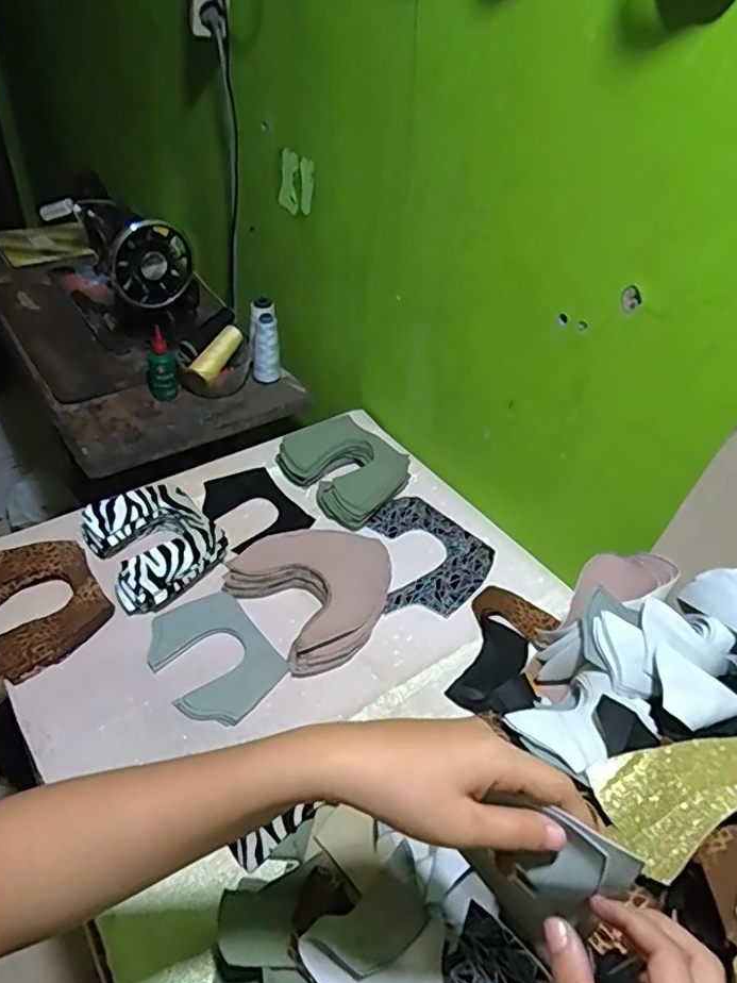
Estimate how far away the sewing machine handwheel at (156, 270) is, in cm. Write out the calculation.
Endpoints: (150, 219), (150, 311)
True size ≈ 14.6 cm
Size in pixels = 311 - 219 = 92 px
Focal length ≈ 620 px
Distance from the camera = focal length · true size / size in pixels = 620 · 14.6 / 92 = 98.4 cm
